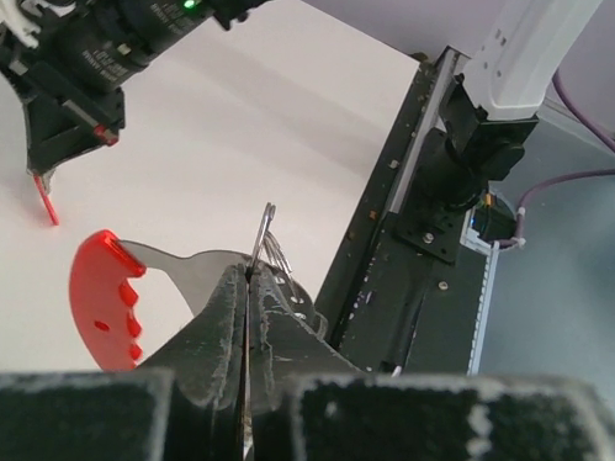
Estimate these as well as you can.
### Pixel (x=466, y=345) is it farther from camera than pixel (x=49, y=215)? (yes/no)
yes

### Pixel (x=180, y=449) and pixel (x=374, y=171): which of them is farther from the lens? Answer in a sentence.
Pixel (x=374, y=171) sits farther back.

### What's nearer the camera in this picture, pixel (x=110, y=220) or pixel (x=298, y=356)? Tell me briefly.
Pixel (x=298, y=356), it seems.

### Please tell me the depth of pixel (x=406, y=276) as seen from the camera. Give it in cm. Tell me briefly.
Roughly 54.6 cm from the viewpoint.

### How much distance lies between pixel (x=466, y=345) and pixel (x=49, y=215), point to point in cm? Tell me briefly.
roughly 40.2 cm

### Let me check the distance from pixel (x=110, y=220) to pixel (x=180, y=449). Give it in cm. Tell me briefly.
Around 45.9 cm, point to point.

